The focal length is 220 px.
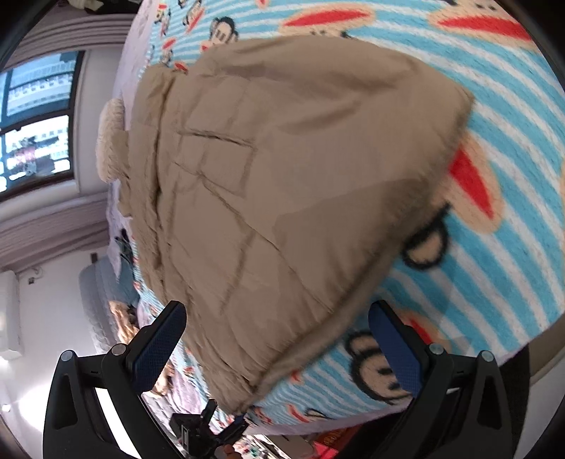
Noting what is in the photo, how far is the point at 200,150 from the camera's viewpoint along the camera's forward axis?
164 millimetres

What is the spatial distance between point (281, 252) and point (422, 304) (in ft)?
0.27

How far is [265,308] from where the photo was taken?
0.14 meters

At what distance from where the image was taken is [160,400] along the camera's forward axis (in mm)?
885

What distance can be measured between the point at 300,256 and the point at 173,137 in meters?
0.21

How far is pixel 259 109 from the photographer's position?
0.370ft

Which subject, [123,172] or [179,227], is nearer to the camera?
[179,227]

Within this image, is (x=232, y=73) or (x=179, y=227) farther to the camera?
(x=179, y=227)

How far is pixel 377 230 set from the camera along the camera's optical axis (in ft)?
0.26

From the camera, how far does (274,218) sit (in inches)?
4.78

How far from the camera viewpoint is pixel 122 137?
36.2cm

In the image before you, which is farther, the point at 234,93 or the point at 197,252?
the point at 197,252

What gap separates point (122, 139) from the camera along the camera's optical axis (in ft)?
1.19

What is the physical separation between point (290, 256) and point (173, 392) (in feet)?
3.90

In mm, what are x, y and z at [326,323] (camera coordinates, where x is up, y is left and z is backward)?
(-46, -27, -112)

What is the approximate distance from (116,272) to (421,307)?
5.925 feet

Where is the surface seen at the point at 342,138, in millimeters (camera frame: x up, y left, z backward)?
(42, -27, -79)
